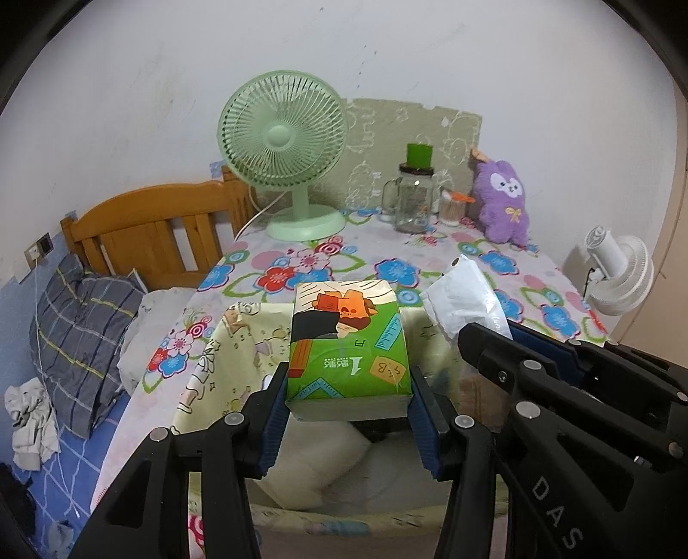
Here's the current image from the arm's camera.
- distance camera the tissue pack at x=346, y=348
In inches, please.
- roughly 4.5 in
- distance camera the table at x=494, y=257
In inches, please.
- roughly 18.4 in
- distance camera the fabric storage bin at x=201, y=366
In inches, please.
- roughly 6.0 in
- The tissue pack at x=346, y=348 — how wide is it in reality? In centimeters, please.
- roughly 5.1 cm
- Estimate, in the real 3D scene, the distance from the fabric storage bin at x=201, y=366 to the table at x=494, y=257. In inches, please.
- roughly 20.4 in
